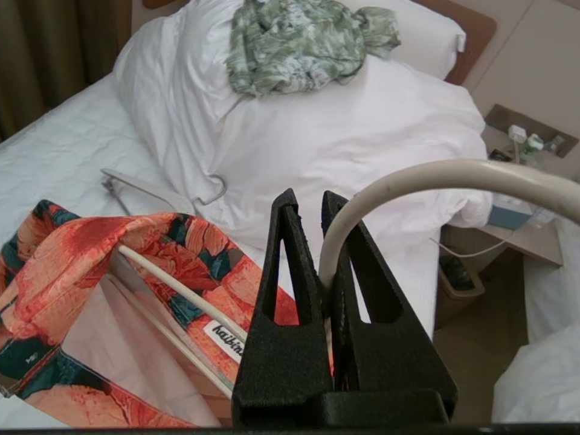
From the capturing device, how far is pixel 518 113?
1505 millimetres

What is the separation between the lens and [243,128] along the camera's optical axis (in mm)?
897

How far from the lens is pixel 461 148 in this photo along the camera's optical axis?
1.061 m

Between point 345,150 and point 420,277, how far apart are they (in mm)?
427

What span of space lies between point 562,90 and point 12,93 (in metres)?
2.139

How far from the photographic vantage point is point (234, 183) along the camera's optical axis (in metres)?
0.945

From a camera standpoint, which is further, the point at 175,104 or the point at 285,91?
the point at 175,104

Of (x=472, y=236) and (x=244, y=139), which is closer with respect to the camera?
(x=244, y=139)

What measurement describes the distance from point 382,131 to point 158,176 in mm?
591

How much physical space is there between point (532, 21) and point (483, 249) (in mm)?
800

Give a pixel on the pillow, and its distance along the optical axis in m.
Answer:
[319, 138], 0.886 m

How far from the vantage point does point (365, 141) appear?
36.20 inches

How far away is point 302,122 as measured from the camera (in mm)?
878

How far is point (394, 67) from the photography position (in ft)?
3.169

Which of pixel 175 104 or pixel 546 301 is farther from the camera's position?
pixel 546 301

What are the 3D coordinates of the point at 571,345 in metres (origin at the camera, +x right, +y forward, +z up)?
(0.769, 1.061, -0.349)

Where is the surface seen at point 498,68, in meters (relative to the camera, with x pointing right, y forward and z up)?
(0.764, 1.426, 0.546)

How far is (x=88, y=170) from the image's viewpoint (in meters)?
0.998
